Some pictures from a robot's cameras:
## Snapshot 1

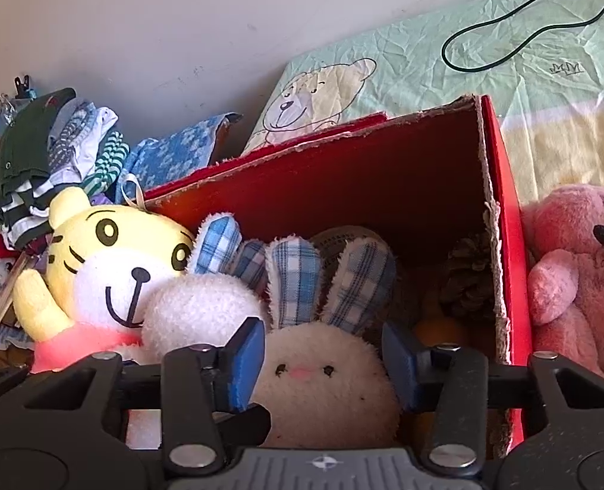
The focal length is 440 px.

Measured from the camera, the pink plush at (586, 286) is 18.5 cm away.
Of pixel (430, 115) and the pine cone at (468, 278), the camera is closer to pixel (430, 115).
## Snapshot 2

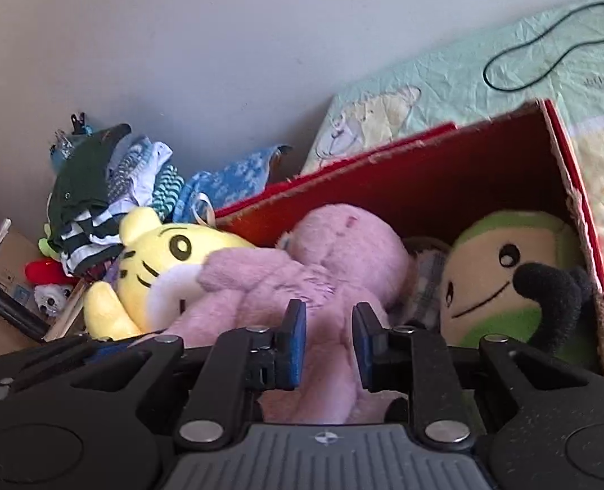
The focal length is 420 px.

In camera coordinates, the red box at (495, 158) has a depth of 20.2 cm.
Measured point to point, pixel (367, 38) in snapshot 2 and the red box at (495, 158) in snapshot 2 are 44.4 cm apart.
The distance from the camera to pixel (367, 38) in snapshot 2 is 56.3 cm.
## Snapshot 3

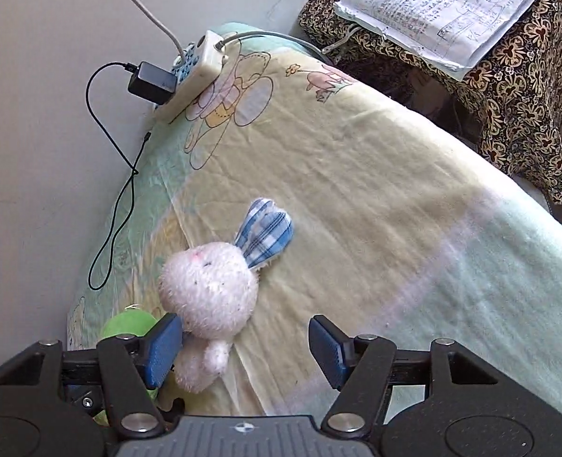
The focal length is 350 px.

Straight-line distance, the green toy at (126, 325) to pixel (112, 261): 30.2 cm.
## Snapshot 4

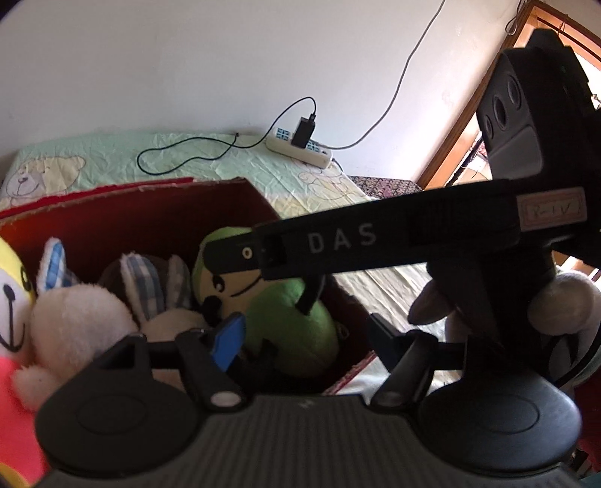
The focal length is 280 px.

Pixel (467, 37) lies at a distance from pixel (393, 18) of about 51.3 cm.
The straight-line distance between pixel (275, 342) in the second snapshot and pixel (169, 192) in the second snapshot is 71.9 cm.
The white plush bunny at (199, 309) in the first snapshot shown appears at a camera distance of 22.2 cm.
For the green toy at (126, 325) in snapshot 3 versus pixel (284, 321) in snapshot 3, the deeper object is the green toy at (126, 325) in snapshot 3.
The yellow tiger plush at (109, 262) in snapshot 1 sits 25.4 cm from the camera.
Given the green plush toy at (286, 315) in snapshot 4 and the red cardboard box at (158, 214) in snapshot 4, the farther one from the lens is the red cardboard box.
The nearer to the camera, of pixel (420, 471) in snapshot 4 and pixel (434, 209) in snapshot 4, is pixel (420, 471) in snapshot 4.
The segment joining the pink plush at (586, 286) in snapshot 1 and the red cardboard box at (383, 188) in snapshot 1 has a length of 12.3 cm.
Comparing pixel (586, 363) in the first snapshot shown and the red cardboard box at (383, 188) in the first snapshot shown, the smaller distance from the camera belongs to pixel (586, 363) in the first snapshot shown.
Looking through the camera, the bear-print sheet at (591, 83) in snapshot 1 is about 30.6 cm away.
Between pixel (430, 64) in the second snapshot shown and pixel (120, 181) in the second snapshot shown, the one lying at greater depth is pixel (120, 181) in the second snapshot shown.
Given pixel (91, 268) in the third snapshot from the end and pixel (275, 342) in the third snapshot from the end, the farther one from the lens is pixel (91, 268) in the third snapshot from the end.
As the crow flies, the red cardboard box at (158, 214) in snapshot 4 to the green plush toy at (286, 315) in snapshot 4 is 13.5 cm.
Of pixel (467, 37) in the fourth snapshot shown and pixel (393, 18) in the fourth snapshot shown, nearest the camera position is pixel (393, 18) in the fourth snapshot shown.
